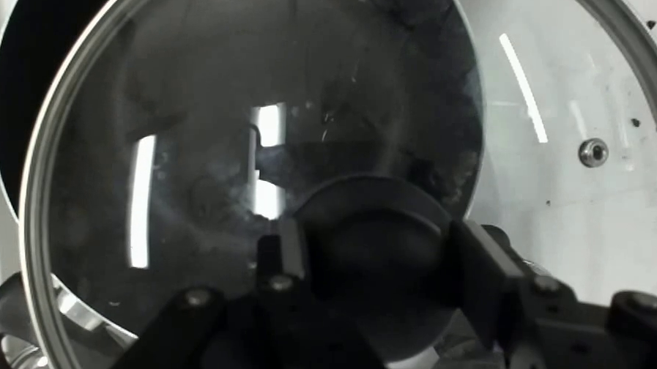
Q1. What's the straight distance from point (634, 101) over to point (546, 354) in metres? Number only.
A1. 0.338

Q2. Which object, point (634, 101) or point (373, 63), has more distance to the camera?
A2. point (634, 101)

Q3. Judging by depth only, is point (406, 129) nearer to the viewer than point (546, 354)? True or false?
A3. False.

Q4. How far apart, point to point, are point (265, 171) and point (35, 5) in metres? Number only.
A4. 0.169

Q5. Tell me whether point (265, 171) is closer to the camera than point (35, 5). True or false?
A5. True.

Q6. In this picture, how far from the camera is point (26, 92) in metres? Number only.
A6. 0.293

